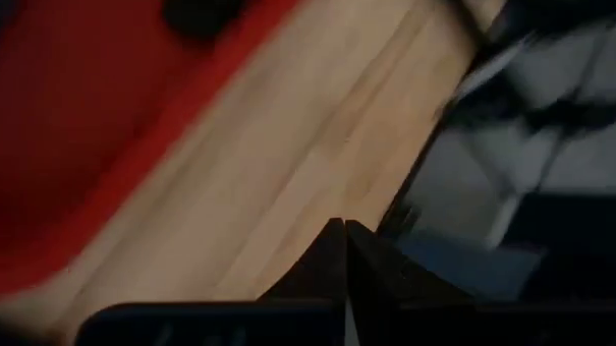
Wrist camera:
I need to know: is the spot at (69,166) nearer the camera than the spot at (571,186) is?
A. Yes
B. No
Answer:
A.
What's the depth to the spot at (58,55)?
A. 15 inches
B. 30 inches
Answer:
A.
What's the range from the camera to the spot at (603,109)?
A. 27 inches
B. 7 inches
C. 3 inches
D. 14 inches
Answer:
A.
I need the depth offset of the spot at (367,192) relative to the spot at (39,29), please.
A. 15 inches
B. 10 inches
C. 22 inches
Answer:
B.
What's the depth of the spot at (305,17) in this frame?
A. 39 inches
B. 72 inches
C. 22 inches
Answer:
C.
